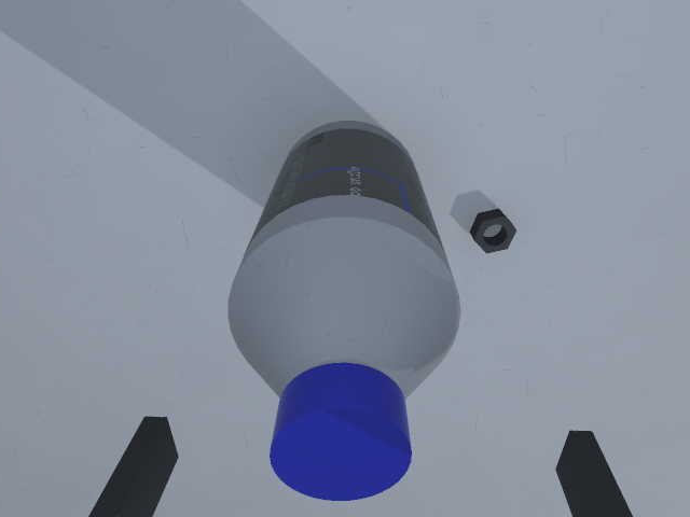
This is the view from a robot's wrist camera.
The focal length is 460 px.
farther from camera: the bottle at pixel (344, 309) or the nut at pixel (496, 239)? nut
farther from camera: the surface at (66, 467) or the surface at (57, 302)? surface at (66, 467)
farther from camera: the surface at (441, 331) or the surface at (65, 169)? surface at (65, 169)
